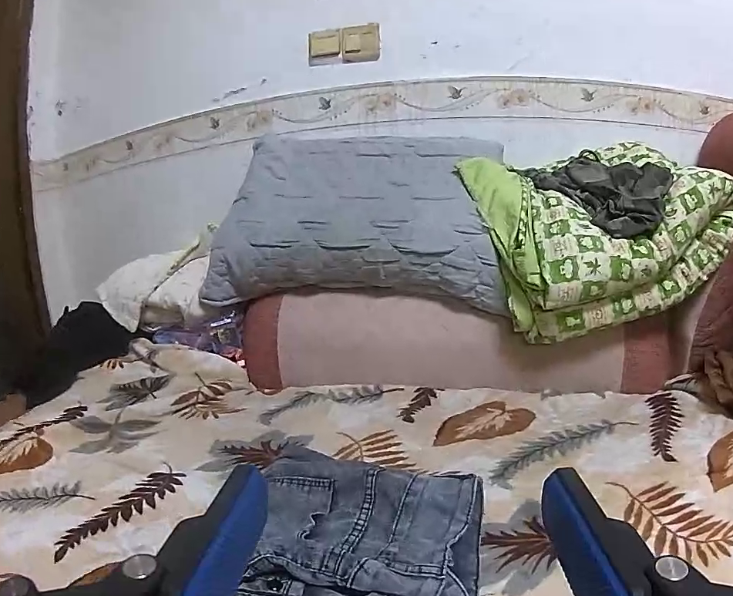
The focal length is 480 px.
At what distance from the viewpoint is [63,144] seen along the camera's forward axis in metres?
1.25

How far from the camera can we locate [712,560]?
1.062 ft

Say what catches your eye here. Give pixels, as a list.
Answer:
- jeans (370, 550)

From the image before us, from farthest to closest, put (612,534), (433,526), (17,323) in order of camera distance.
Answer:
(17,323)
(433,526)
(612,534)

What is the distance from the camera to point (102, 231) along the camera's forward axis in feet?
4.21

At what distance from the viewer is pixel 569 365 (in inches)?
29.20

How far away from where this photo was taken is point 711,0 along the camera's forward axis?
761mm

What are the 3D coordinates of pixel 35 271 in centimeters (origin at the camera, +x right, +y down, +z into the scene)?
(-105.5, -11.4, 124.3)

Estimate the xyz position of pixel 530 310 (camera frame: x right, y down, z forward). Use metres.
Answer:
(0.253, 0.017, 0.703)

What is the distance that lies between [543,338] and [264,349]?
0.51 metres

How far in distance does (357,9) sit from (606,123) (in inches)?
24.90

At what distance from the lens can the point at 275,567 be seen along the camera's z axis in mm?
340

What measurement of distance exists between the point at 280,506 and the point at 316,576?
0.14 meters

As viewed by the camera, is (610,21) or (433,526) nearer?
(433,526)

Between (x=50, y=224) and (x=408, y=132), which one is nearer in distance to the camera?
(x=408, y=132)

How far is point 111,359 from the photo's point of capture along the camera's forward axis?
37.10 inches

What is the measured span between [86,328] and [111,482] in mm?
506

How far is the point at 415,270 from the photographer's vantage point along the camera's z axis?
2.606 ft
